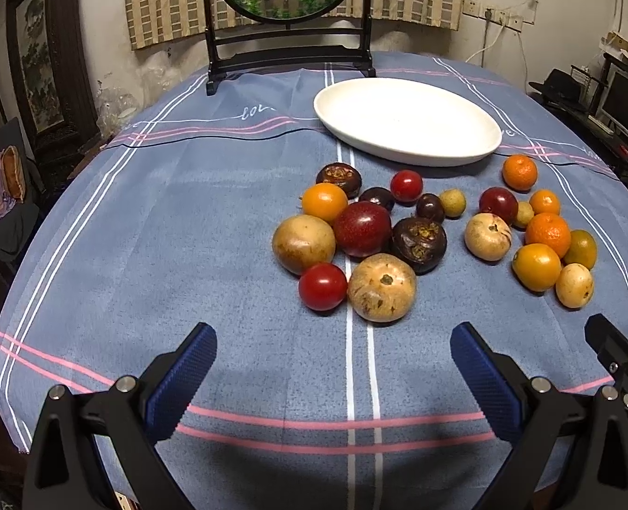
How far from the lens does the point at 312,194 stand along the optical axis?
0.224 meters

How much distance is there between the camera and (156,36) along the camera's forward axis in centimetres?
83.2

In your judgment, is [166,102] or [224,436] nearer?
[224,436]

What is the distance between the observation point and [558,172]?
28.3cm

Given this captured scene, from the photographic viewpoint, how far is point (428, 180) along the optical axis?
0.272m

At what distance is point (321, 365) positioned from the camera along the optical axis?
159mm

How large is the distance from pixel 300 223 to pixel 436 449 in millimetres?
166

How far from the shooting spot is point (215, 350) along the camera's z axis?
0.110 meters

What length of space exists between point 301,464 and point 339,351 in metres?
0.073

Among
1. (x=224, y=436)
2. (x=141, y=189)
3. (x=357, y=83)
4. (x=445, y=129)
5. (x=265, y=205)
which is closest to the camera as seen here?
(x=224, y=436)

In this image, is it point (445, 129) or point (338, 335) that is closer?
point (338, 335)

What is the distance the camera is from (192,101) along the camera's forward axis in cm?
45.8

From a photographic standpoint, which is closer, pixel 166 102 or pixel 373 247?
pixel 373 247

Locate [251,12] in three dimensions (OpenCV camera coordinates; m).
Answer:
(-0.141, -0.501, 0.426)

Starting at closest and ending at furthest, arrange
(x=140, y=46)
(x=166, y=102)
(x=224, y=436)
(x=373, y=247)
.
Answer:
(x=224, y=436) < (x=373, y=247) < (x=166, y=102) < (x=140, y=46)

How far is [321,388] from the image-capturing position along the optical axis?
148 mm

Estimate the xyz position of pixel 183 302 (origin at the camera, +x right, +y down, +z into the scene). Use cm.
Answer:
(-9.6, 3.5, 19.4)

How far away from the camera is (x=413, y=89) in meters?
0.396

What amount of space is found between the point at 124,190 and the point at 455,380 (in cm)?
37.7

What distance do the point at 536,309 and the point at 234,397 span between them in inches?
8.66

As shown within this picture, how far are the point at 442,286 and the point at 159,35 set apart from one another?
1.378m

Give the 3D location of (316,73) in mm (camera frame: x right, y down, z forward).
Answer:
(0, -392, 531)

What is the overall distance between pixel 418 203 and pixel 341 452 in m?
0.193
